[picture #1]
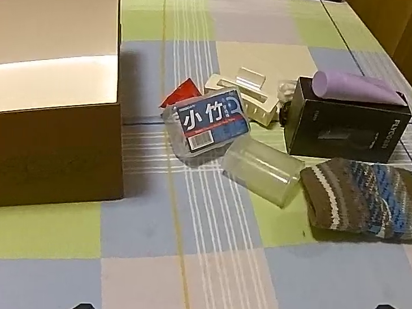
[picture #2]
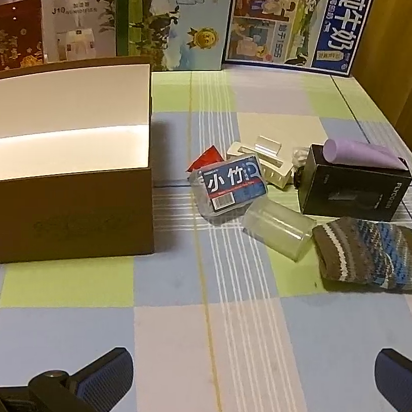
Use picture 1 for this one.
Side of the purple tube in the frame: right.
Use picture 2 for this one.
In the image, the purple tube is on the right.
